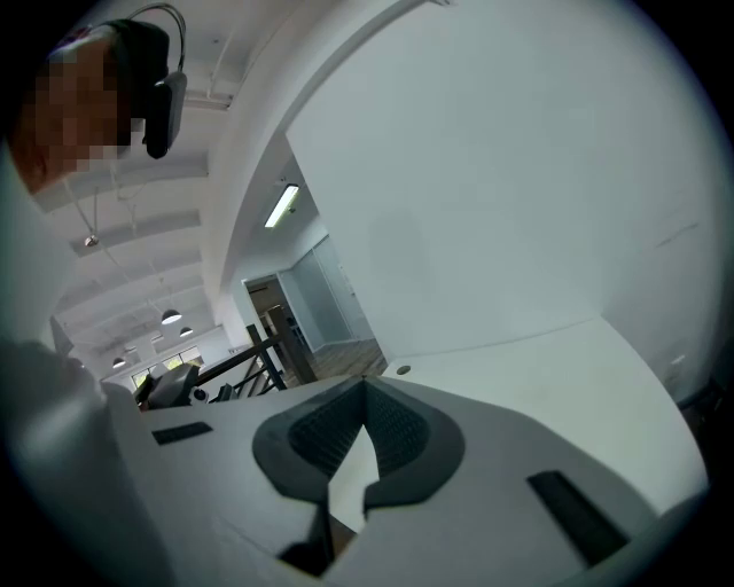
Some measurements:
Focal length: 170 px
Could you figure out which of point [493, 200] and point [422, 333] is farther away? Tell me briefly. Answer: Point [422, 333] lies farther out.
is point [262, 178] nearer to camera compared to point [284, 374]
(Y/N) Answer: Y
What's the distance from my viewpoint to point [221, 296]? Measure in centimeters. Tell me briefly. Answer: 375.9 cm, roughly.
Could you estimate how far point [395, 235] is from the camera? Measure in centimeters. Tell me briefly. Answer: Roughly 65.5 cm.
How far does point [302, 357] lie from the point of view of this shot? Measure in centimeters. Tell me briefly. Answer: Estimated at 185.2 cm.
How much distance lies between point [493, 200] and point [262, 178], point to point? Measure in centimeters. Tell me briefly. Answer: 155.7 cm or so.
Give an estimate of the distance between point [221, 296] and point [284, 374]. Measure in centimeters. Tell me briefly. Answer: Looks like 269.6 cm.
